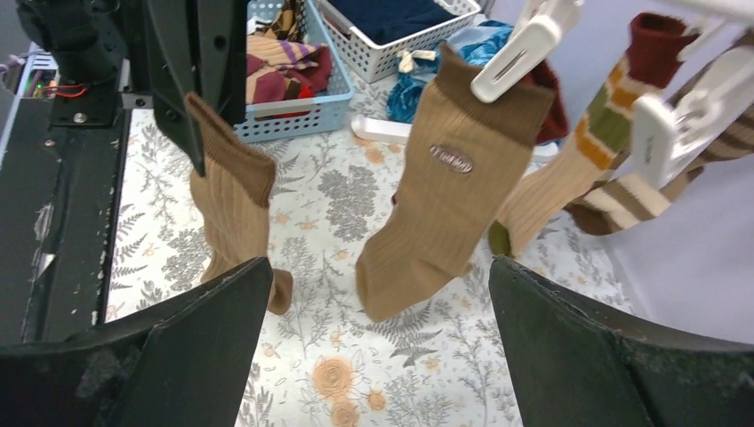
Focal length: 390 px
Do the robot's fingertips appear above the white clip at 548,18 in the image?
No.

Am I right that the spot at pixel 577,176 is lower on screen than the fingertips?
No.

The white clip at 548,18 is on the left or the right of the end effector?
Right.

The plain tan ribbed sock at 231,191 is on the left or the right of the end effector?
Left.

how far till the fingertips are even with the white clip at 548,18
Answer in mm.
72 mm.

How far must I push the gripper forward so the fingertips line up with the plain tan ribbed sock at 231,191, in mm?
65 mm.

